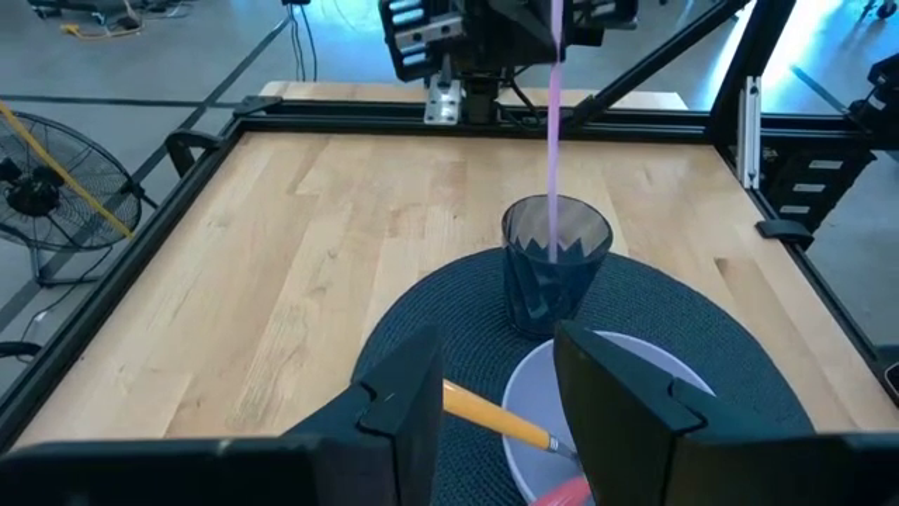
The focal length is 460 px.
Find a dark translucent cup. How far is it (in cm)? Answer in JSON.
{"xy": [548, 286], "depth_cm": 35.9}
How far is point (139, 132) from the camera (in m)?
2.35
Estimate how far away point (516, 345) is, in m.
0.42
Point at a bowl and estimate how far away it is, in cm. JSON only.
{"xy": [541, 470], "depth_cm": 30.3}
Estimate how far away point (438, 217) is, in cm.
55.6
